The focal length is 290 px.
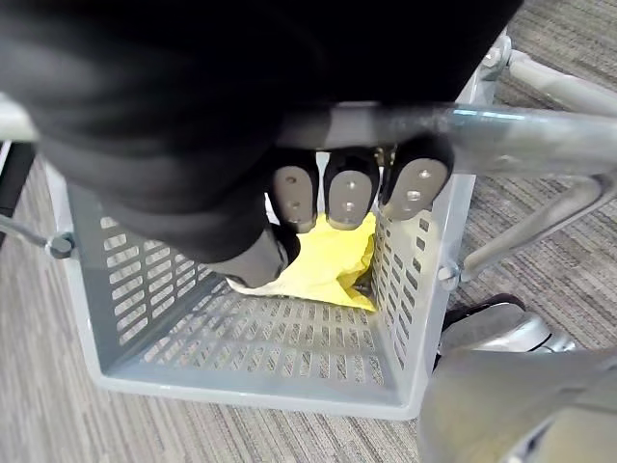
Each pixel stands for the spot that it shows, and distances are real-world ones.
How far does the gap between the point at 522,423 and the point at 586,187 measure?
3.47 inches

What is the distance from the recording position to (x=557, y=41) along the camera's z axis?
0.487 meters

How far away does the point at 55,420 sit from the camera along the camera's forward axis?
2.563 feet

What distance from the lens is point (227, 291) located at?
395 millimetres

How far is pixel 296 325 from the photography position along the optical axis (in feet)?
1.091

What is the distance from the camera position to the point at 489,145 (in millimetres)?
77

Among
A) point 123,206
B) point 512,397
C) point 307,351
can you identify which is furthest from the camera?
point 307,351

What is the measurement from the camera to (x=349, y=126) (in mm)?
74

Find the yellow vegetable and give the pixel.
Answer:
(324, 269)

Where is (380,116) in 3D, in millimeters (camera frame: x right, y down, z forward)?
(20, -32, 73)

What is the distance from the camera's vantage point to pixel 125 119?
0.047 meters

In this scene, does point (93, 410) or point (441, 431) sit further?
point (93, 410)

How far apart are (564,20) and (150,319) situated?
78.6 cm

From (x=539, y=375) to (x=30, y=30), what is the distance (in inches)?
7.44

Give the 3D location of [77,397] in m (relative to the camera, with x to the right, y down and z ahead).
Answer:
(-0.600, 0.416, 0.774)

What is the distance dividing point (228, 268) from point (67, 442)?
1.034 m

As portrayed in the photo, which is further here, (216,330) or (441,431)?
(216,330)

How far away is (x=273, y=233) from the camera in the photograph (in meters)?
0.095
